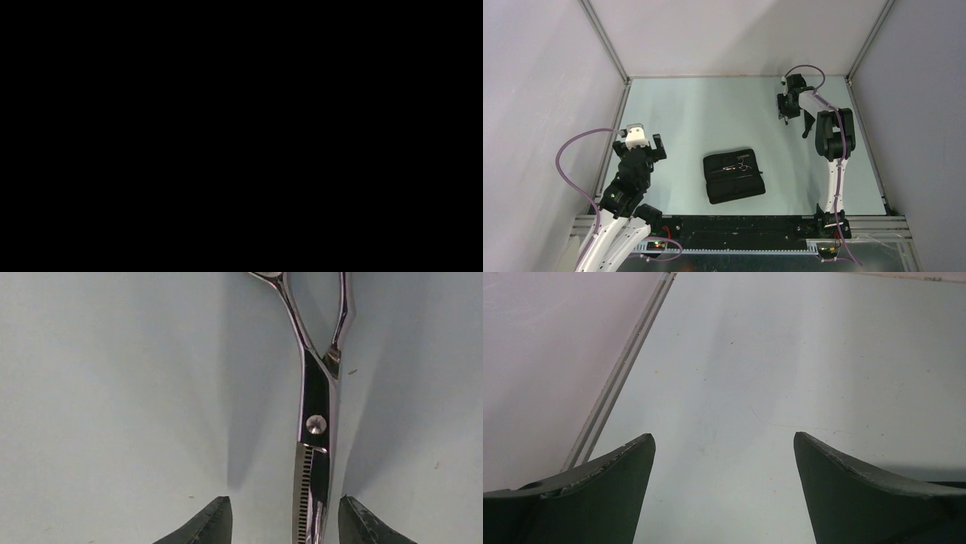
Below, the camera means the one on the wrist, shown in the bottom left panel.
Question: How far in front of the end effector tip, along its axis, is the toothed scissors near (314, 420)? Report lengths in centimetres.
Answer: Approximately 1.4 cm.

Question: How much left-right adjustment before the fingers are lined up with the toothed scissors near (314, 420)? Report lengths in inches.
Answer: 0.4 in to the right to line up with the toothed scissors near (314, 420).

